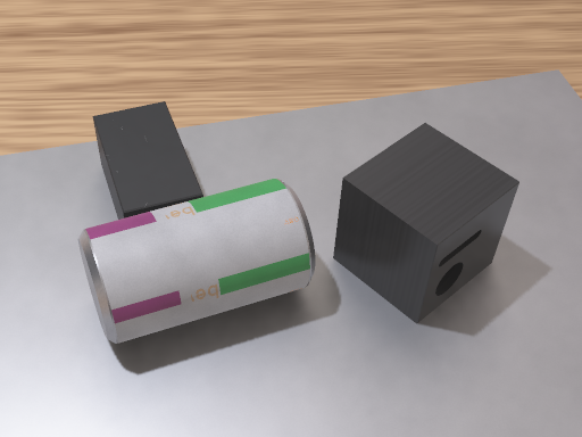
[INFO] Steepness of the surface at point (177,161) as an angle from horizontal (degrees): 0
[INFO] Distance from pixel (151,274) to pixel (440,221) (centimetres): 16
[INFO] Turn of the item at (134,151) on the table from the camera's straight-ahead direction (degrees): 22
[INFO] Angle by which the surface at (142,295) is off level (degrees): 58
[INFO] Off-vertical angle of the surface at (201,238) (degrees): 68
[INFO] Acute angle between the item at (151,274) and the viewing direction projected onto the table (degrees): 65
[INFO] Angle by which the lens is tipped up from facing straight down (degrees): 44
